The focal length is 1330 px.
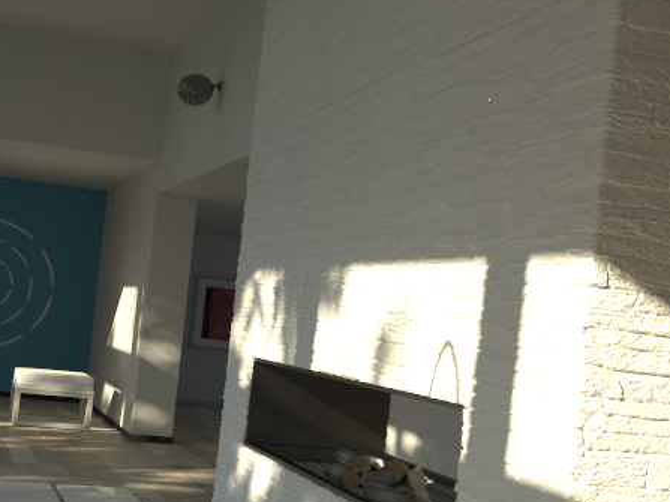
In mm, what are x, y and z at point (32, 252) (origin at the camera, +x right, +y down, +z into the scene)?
(-3056, 21, 13566)

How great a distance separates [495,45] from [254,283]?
2.76 metres

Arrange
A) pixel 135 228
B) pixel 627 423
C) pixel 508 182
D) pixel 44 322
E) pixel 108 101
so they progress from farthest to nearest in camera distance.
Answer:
pixel 44 322 → pixel 135 228 → pixel 108 101 → pixel 508 182 → pixel 627 423

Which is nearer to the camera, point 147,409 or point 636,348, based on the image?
point 636,348

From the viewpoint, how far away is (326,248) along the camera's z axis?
510 centimetres

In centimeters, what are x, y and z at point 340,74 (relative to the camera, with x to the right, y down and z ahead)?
(2, -68, 521)

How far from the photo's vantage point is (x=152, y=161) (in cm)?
1054

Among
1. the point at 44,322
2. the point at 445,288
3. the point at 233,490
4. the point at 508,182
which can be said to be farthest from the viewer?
the point at 44,322

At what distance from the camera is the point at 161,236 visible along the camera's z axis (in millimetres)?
10490

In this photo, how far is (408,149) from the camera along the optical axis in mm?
4333

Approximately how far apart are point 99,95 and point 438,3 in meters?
6.53

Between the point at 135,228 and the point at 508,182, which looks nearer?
the point at 508,182

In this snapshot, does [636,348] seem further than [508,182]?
No

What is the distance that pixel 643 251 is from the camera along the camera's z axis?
3051mm

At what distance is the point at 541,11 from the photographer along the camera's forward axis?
3.44m

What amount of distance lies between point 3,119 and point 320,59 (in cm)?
523

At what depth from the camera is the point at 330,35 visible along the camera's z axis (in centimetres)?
542

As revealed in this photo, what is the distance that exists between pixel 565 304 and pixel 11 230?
11094mm

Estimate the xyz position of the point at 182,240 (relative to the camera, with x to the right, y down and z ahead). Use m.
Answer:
(-1.20, -0.08, 10.53)

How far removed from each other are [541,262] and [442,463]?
615 centimetres

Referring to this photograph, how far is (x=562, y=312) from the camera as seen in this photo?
122 inches

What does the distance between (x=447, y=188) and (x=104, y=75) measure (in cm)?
690

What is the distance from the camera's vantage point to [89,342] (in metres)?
13.7
